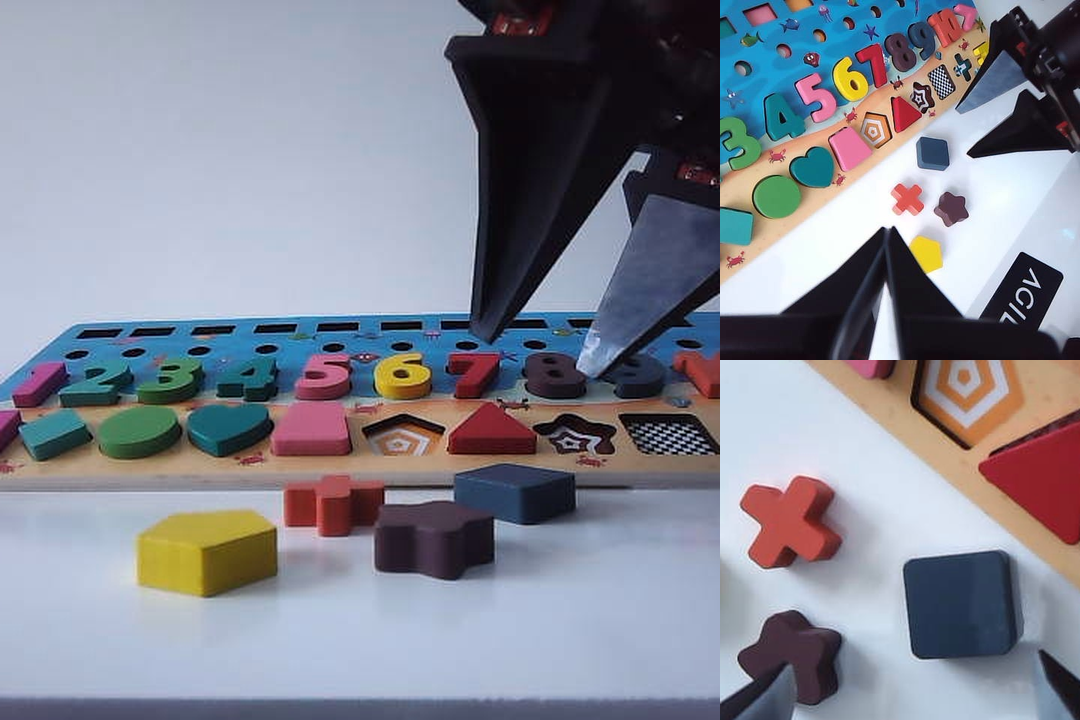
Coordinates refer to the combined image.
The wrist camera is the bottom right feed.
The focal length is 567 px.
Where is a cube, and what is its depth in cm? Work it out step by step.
Position in the image: (963, 604)
Edges: (908, 612), (1018, 600)
Size in pixels = sqrt((1018 - 908)^2 + (612 - 600)^2) = 111 px
Actual size: about 3.5 cm
Distance from the camera = focal length * actual size / size in pixels = 567 * 3.5 / 111 = 17.9 cm
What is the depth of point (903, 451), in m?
0.184
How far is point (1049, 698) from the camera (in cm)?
10.6
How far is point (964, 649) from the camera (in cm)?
17.2
